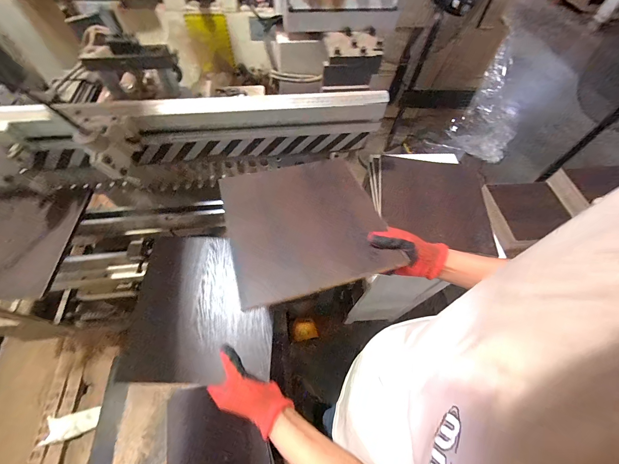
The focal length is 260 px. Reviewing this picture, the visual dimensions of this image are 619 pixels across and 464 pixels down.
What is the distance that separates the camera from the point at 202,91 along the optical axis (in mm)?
818

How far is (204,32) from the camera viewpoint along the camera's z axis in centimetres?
140.1

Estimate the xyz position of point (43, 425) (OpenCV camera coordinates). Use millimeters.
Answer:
(-1053, 765, 1026)

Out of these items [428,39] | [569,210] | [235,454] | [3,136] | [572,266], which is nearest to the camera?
[572,266]

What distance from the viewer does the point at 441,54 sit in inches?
72.88

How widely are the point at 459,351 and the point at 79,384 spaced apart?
1.532 metres

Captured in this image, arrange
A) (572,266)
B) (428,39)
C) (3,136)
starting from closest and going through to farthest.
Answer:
1. (572,266)
2. (3,136)
3. (428,39)

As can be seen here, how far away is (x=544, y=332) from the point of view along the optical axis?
20.3cm

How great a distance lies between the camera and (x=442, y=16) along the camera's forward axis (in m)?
1.382

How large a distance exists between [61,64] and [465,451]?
4.847ft

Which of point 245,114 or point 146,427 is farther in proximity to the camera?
point 146,427

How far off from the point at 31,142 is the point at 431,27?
1914 mm

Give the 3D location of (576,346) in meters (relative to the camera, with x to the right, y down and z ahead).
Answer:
(0.186, 0.080, 0.181)

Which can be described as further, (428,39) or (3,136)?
(428,39)

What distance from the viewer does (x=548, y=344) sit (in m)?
0.196

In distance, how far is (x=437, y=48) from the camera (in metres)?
1.760

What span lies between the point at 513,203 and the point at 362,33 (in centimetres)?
89.8

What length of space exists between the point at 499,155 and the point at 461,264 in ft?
7.361

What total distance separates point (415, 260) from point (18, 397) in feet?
5.650

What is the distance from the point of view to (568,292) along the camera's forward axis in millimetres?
209

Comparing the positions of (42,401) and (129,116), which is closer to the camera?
(129,116)

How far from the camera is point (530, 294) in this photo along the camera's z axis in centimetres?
23.3

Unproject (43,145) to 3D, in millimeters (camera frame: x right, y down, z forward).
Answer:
(-526, -171, 513)
